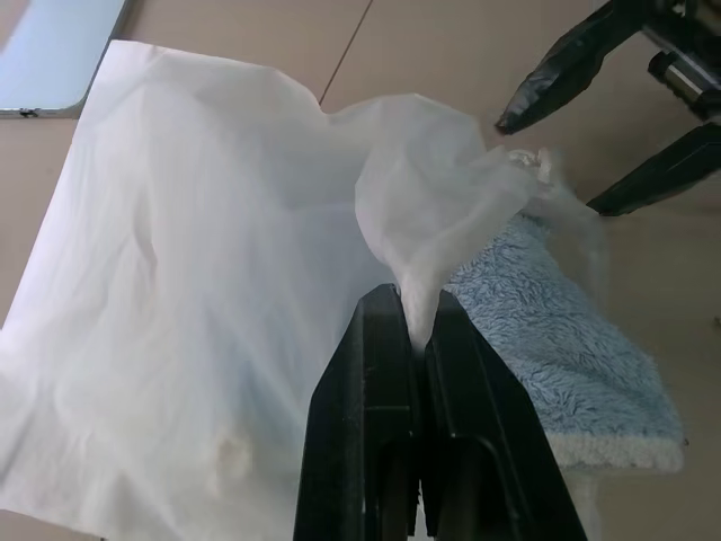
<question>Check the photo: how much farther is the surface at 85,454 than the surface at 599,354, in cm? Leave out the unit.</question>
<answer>4.4</answer>
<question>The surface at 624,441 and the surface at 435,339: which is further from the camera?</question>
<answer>surface at 624,441</answer>
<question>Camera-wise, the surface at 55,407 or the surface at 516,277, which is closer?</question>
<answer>surface at 516,277</answer>
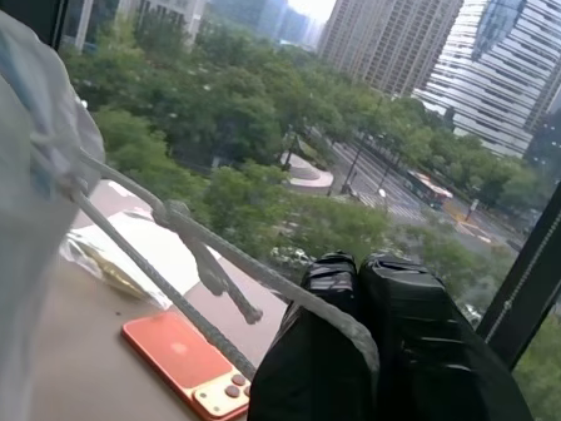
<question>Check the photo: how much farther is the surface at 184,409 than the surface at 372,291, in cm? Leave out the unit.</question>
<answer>38.8</answer>
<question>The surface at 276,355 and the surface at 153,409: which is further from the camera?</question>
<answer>surface at 153,409</answer>
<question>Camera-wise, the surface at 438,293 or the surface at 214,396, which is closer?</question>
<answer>surface at 438,293</answer>
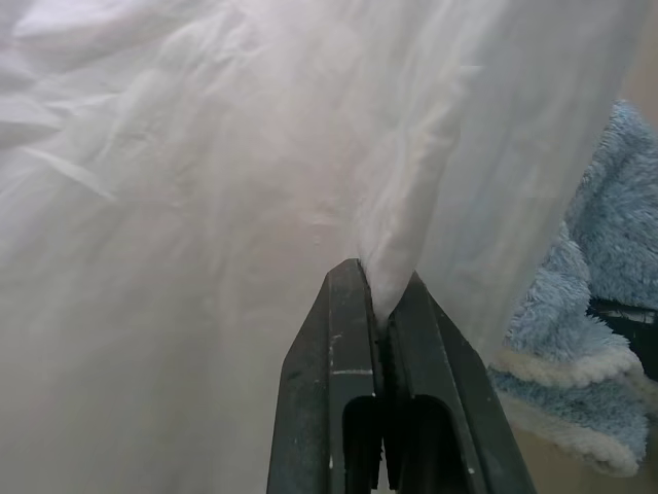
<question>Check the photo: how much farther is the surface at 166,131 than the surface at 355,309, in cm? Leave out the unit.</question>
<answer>9.1</answer>
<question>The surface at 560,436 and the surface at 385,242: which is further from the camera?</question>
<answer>surface at 560,436</answer>
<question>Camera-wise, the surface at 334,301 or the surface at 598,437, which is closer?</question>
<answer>surface at 334,301</answer>
